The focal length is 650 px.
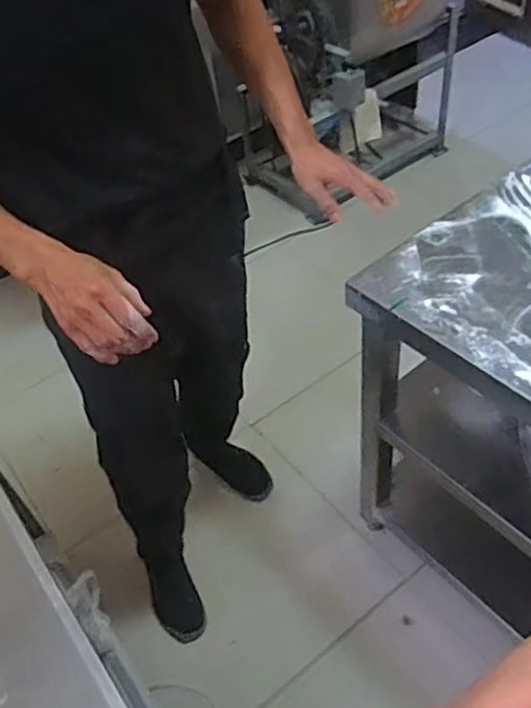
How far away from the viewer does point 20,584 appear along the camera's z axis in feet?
2.379

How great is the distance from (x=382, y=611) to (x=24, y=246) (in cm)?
119.1

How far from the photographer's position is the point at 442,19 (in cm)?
241.7

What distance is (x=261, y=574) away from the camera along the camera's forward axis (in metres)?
1.615

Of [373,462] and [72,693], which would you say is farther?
[373,462]

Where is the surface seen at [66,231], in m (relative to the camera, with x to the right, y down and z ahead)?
(-0.281, -0.171, 0.926)

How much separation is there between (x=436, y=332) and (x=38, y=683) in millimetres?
690

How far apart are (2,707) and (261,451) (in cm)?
122.9

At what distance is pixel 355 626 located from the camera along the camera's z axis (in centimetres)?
152.6

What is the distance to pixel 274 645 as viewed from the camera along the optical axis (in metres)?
1.540

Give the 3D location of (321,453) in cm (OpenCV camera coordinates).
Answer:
(15.8, 28.1, 183.0)

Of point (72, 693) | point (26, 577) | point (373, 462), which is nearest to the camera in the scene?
point (72, 693)

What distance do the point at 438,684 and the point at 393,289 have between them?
919 mm

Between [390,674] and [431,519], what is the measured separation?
1.171 ft

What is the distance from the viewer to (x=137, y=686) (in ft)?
4.181

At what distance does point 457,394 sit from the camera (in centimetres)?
128.6

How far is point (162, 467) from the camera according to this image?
1.231m

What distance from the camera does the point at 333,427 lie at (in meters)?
1.826

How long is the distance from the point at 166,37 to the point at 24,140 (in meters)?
0.219

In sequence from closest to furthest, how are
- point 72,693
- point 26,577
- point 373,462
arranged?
point 72,693, point 26,577, point 373,462

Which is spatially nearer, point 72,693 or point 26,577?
point 72,693

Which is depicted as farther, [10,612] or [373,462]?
[373,462]

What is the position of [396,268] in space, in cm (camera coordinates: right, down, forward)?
(21.7, -14.0, 109.0)
